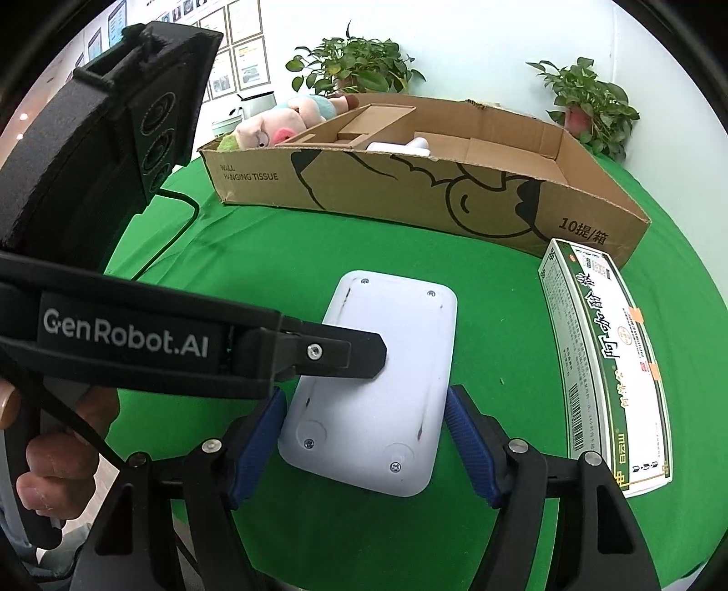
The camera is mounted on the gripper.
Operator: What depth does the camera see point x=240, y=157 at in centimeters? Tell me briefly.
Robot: 24.2 cm or so.
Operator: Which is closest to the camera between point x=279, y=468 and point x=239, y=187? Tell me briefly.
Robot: point x=279, y=468
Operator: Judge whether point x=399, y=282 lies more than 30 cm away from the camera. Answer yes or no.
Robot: no
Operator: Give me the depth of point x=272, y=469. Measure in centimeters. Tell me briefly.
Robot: Looks like 12.7 cm.
